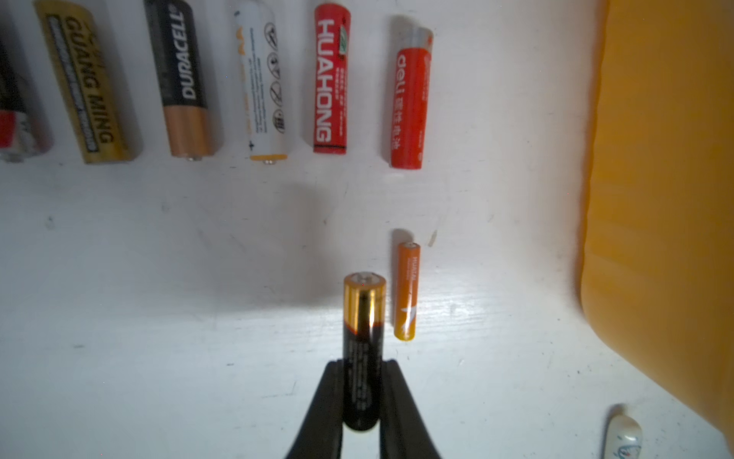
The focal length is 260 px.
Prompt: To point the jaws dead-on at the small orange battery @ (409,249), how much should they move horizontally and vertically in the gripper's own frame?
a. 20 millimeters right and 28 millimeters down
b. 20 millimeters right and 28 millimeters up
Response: b

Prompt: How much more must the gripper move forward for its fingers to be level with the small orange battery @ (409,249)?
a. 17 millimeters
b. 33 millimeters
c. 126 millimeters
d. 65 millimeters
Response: b

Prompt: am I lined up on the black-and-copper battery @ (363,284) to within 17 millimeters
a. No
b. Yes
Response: a

